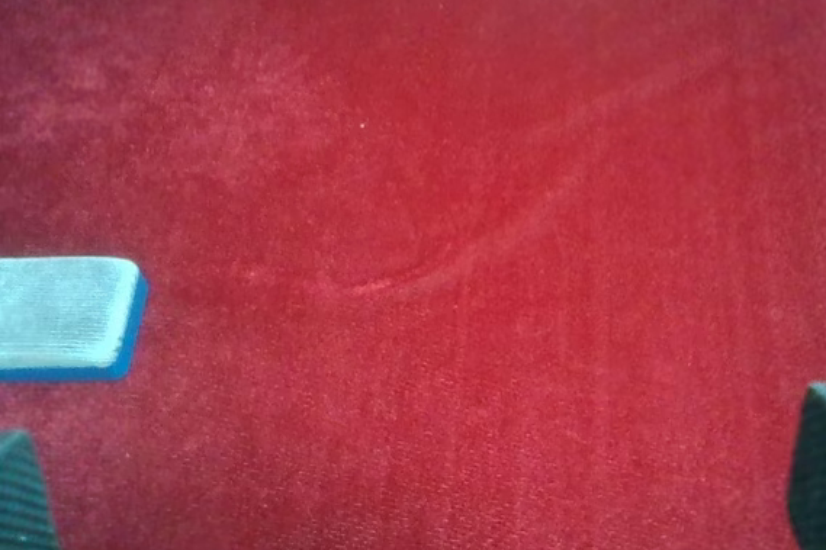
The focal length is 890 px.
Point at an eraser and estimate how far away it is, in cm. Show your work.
Location: (66, 318)
Edge pixels: (74, 257), (74, 380)
Size in the image = 380 - 257 = 123 px
Physical size ≈ 5.7 cm
Distance = focal length × physical size / size in the image = 890 × 5.7 / 123 = 41.2 cm
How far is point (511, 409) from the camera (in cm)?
38.6
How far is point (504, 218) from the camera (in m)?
0.443
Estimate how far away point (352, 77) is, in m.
0.502
